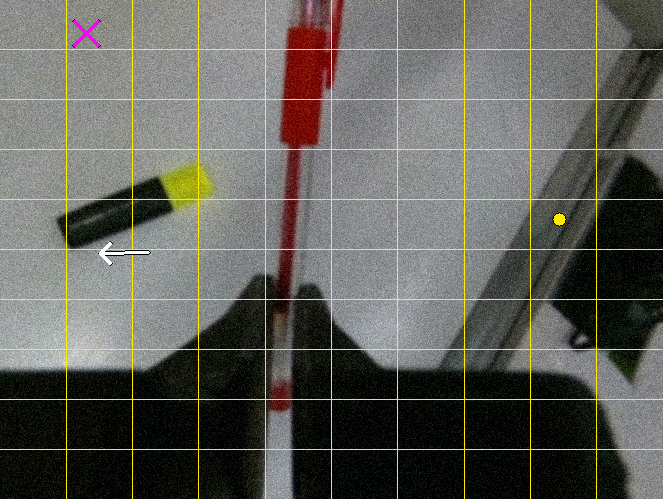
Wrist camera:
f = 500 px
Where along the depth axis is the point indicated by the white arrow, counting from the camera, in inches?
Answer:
13.1
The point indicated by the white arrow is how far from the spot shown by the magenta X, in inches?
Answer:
6.5
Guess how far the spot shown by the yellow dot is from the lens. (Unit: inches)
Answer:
19.6
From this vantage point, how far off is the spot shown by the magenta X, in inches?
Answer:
13.8
